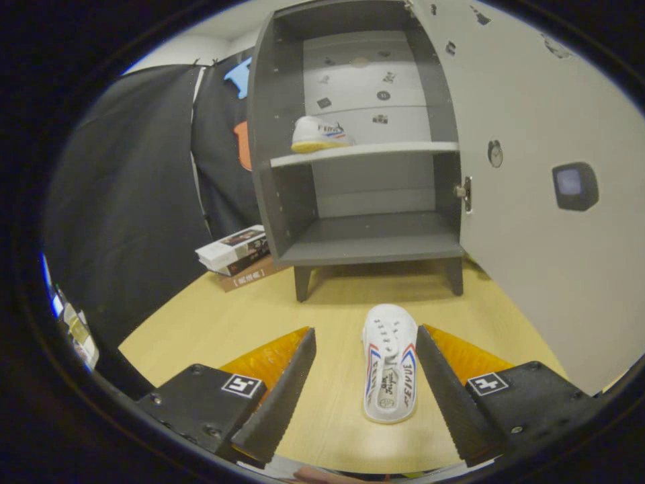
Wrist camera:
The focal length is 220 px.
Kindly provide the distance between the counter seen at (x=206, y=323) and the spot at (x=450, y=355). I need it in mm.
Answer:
Roughly 517 millimeters
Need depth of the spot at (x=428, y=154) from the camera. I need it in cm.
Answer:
Roughly 49.5 centimeters
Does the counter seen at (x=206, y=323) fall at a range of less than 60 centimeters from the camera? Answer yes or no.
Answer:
Yes
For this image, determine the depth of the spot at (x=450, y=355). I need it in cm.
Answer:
Roughly 8.8 centimeters
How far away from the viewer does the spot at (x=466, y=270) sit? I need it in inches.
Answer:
Roughly 17.6 inches
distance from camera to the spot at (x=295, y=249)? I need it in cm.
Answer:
Roughly 43.9 centimeters
